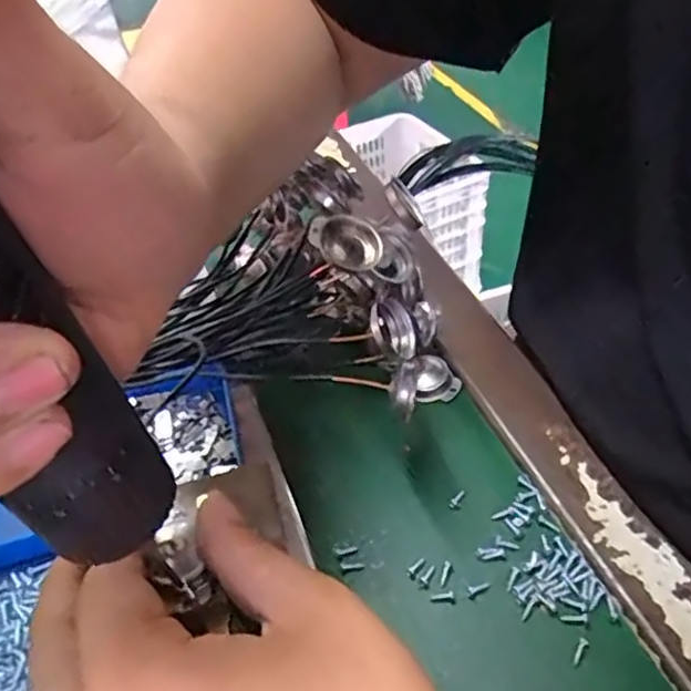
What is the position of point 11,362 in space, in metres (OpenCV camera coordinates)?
(-0.053, 0.003, 0.111)

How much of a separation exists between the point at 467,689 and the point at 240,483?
108 mm

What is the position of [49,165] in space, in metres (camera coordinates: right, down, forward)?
(-0.049, -0.030, 0.116)

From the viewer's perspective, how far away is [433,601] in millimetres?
260

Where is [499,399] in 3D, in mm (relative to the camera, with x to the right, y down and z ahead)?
(75, 26, 329)

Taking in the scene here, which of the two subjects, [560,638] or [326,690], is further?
[560,638]

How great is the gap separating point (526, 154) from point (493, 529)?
4.496 feet

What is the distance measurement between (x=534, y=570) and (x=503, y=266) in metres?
1.35

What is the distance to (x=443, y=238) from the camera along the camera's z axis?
4.894ft

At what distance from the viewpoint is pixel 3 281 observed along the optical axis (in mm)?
139

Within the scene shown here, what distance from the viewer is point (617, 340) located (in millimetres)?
317

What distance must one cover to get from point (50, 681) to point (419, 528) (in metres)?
0.15

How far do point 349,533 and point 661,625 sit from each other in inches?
4.87

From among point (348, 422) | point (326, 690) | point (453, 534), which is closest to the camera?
point (326, 690)

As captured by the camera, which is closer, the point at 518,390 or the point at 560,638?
the point at 560,638

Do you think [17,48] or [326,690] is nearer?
[17,48]

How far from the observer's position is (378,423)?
1.076ft

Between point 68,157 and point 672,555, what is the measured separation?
253 mm

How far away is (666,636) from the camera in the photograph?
0.24 meters

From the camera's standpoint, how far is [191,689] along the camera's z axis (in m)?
0.15

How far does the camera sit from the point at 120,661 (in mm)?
157

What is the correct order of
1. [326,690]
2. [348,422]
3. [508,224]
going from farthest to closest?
[508,224] > [348,422] > [326,690]

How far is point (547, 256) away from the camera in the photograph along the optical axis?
0.35 metres
